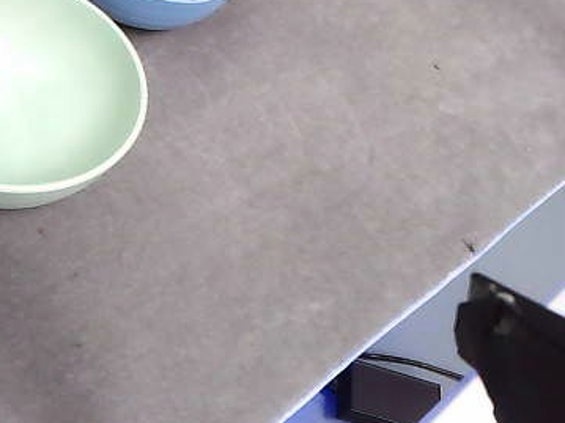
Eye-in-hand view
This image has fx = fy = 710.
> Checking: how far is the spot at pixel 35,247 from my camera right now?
About 36.1 centimetres.
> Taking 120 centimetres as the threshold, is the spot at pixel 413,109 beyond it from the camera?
No.
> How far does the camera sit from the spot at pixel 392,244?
About 46.7 centimetres.
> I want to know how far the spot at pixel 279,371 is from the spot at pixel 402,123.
About 22.7 centimetres.
